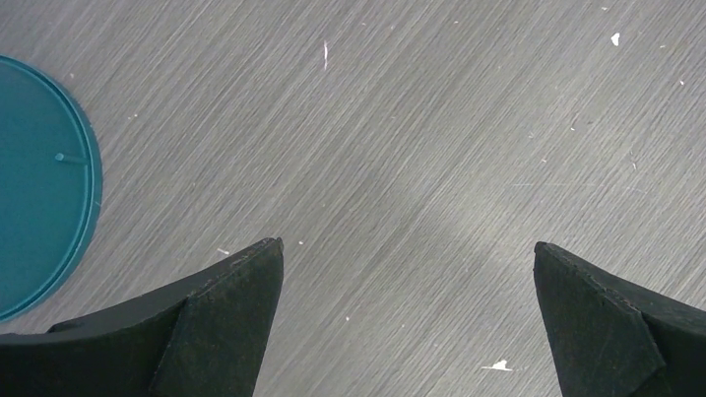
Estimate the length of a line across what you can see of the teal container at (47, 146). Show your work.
True size ≈ 18.8 cm
Edges: (49, 78), (49, 295)
Apparent size = 295 − 78 = 217 px
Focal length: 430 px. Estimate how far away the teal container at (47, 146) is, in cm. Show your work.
Distance = focal length × true size ÷ apparent size = 430 × 18.8 ÷ 217 = 37.3 cm
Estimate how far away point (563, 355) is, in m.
0.120
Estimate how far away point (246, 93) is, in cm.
36.4
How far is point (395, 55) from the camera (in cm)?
35.7
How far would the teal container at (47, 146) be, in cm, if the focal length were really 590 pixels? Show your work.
Distance = focal length × true size ÷ apparent size = 590 × 18.8 ÷ 217 = 51.1 cm
